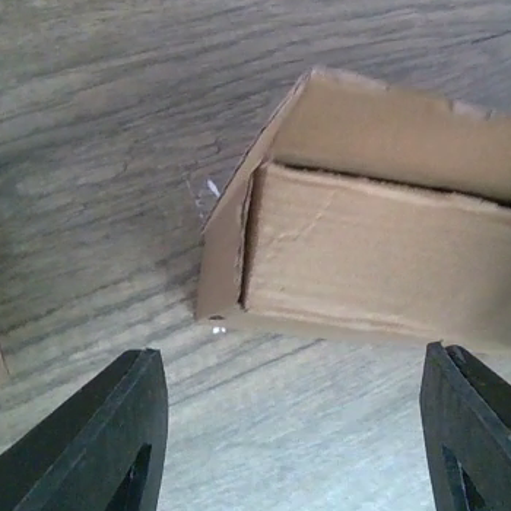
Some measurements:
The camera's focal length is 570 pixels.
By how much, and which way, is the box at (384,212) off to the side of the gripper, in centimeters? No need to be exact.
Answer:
Right: 3 cm
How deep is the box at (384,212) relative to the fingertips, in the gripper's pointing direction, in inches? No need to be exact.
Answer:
Approximately 4 in
